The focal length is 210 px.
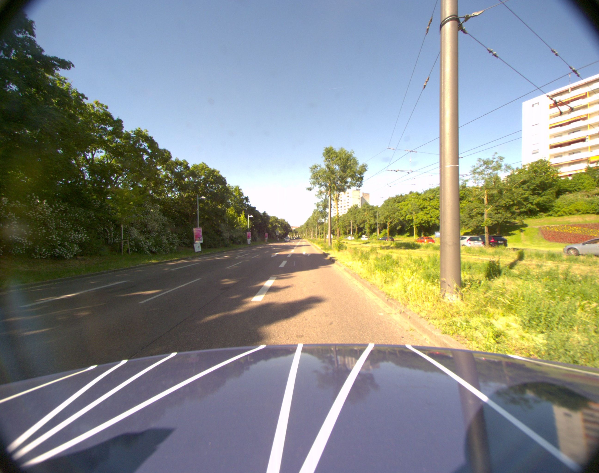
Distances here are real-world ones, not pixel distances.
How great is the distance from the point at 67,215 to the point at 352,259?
1932 cm

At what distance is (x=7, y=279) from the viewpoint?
8.82 meters

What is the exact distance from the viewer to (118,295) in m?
6.71

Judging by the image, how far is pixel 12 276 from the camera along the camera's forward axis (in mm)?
9363

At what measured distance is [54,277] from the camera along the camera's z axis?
9.61 metres

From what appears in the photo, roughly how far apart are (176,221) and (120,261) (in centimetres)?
1164

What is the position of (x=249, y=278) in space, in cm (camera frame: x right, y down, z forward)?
(-216, 168, 890)

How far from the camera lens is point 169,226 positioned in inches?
955

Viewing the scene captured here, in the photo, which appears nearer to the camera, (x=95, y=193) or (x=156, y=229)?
(x=95, y=193)

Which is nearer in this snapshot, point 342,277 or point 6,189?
point 342,277

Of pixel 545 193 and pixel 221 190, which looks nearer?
pixel 221 190

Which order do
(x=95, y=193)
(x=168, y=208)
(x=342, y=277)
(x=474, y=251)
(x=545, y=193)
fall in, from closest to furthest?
1. (x=342, y=277)
2. (x=474, y=251)
3. (x=95, y=193)
4. (x=168, y=208)
5. (x=545, y=193)

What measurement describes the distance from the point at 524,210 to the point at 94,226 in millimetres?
56834

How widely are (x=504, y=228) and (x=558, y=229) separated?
5.90m

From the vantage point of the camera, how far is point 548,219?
33.0 meters

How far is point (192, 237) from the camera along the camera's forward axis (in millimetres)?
26233

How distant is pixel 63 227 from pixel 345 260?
17569 mm

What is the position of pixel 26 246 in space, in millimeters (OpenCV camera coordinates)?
(-14383, 407, 11020)

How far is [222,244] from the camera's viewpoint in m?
32.8

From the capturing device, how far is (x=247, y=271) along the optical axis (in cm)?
1069

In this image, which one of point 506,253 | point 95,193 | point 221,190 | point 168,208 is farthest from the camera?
point 221,190

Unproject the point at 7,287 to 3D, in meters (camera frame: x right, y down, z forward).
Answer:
(-10.41, 1.72, 7.48)

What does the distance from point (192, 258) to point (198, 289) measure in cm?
1348
